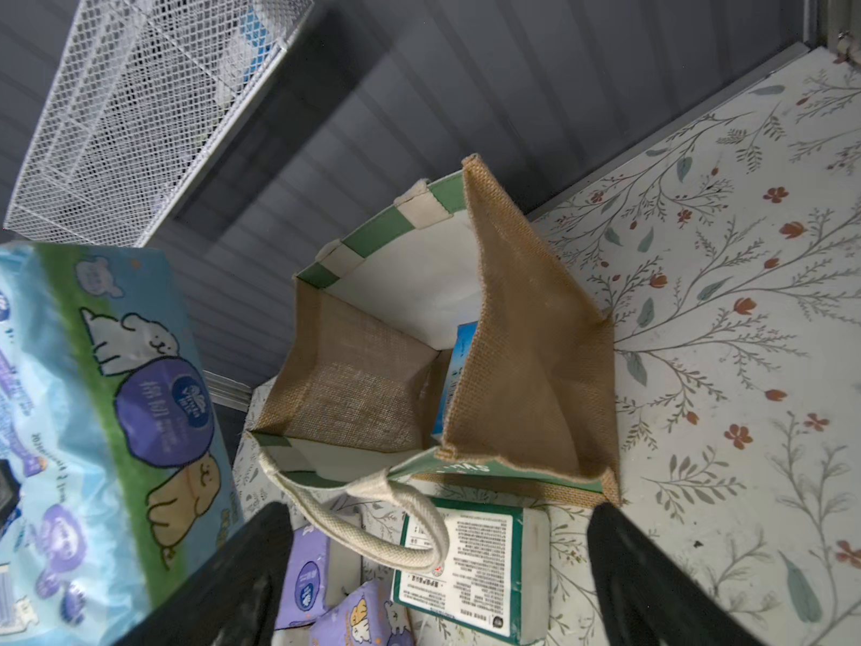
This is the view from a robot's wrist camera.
Is my hand nearer to the canvas bag near column 449, row 261 or to the blue pack near column 76, row 391?
=> the blue pack
